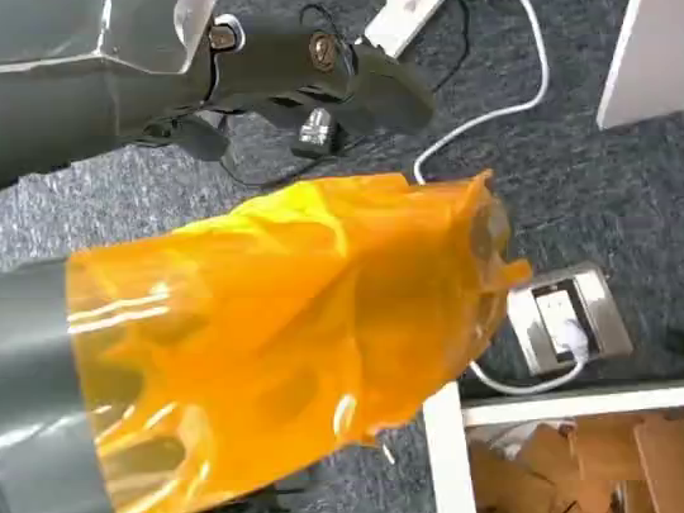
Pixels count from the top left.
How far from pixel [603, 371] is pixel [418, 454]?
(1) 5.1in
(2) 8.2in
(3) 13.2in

2

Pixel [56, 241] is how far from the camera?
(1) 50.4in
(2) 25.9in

2

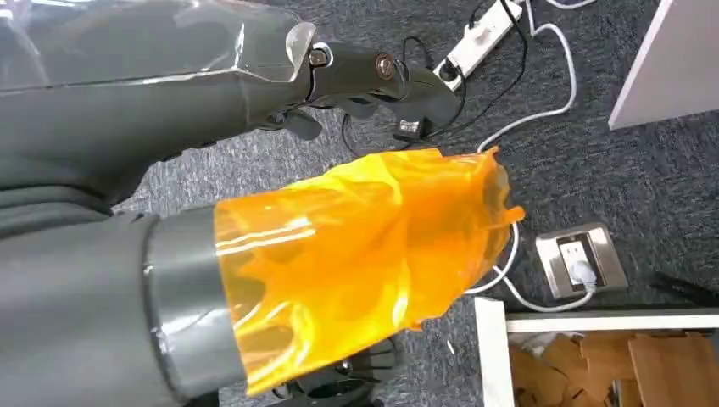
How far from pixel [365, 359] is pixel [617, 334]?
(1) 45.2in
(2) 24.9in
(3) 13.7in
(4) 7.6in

3

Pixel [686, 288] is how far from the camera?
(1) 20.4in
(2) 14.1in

1

